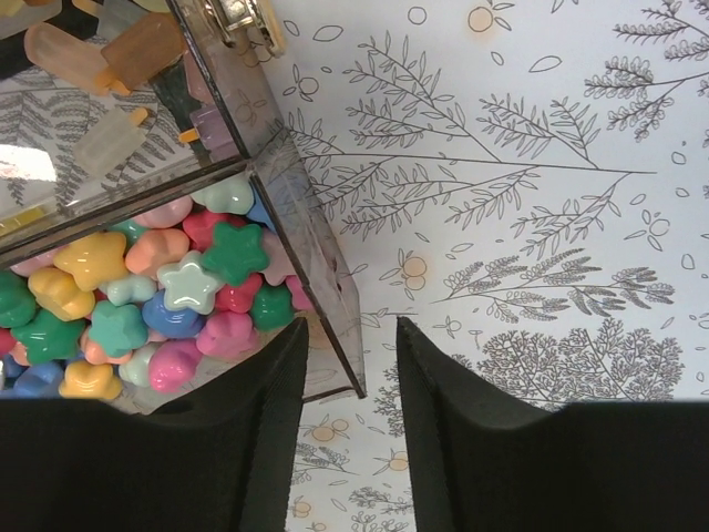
How far does the surface at column 267, row 87 sit from the box wall at column 321, row 276?
Answer: 3.0 inches.
i need the depth for the surface at column 638, row 157
Answer: 6.8 inches.
The surface at column 398, row 389 farther than the surface at column 418, row 357 by?
Answer: 4.6 inches.
In terms of distance from the camera, does the surface at column 267, row 87 exceed the box wall at column 321, row 276?
Answer: Yes.
Distance of the surface at column 341, row 504 from camera < 7.8 inches?
Answer: No.
What is the direct line distance between the surface at column 452, row 128 and the surface at column 341, row 504?
Answer: 8.6 inches.
need distance the surface at column 418, row 357 to the surface at column 575, row 188
Answer: 4.7 inches.
